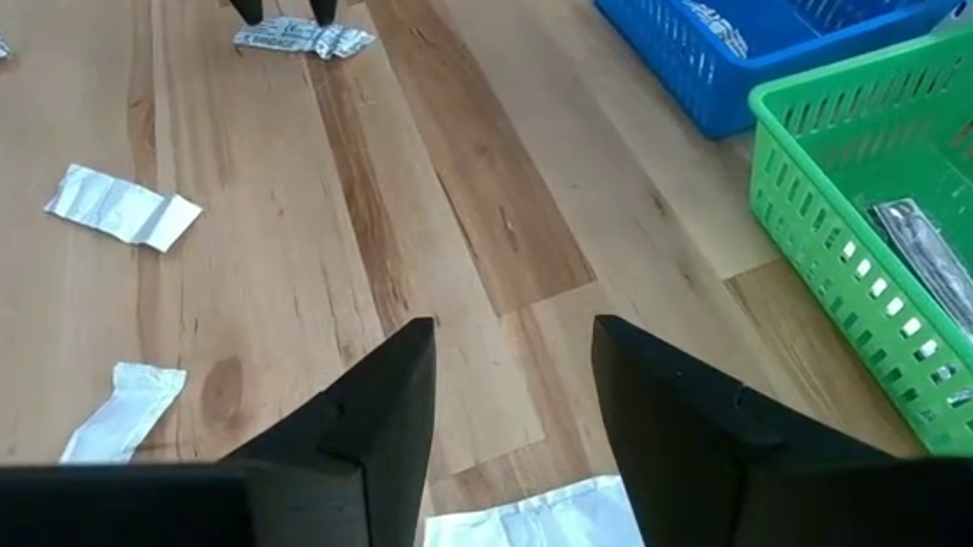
[INFO] the green basket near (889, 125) lateral displacement from the fingertips: 15.9 cm to the right
[INFO] the green basket depth: 22.8 cm
